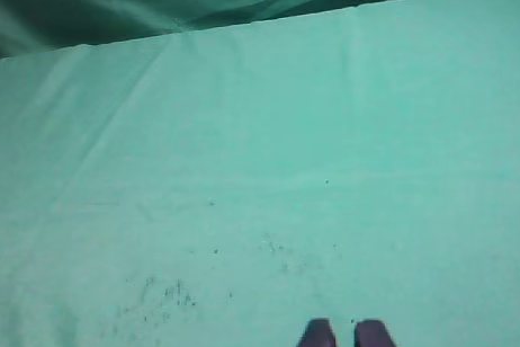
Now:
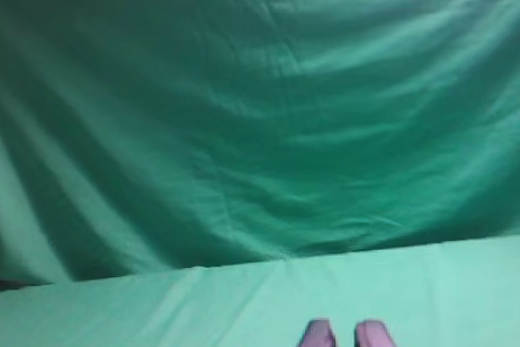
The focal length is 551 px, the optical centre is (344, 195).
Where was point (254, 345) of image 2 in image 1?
[151, 118]
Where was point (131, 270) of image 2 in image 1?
[5, 52]
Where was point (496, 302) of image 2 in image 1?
[411, 60]
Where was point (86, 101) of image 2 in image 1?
out of view
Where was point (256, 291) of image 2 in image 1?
[150, 65]
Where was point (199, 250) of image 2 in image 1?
[82, 25]
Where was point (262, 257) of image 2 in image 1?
[157, 31]
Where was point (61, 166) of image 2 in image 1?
out of view
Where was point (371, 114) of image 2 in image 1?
out of view
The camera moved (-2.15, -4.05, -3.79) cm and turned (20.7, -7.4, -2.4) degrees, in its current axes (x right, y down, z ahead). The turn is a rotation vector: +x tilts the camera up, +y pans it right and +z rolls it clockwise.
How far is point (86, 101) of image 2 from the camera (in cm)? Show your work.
In image 1: out of view, so can't triangulate
Depth ≈ 80.1 cm
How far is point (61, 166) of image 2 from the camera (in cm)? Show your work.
In image 1: out of view, so can't triangulate
Depth ≈ 83.6 cm
